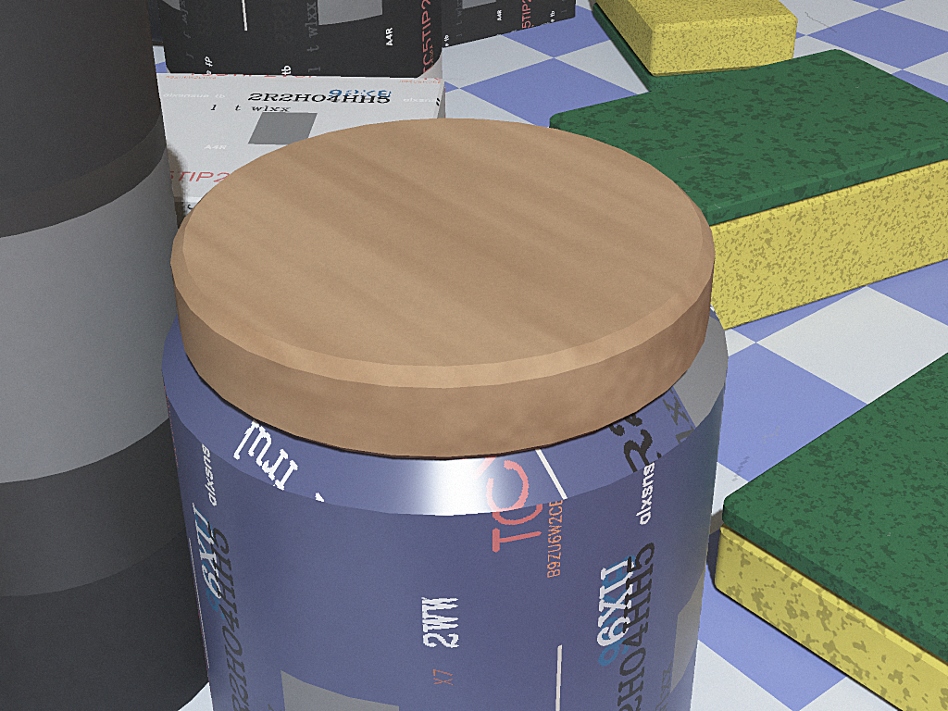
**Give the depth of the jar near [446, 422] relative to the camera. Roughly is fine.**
7 inches.

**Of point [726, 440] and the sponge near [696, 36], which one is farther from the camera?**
The sponge near [696, 36].

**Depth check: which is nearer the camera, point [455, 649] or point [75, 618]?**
Point [455, 649].

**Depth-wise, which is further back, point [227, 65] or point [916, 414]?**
Point [227, 65].

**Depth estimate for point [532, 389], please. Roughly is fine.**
7 inches.

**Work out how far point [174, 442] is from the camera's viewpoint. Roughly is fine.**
9 inches.

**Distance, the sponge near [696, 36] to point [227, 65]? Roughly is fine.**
7 inches.

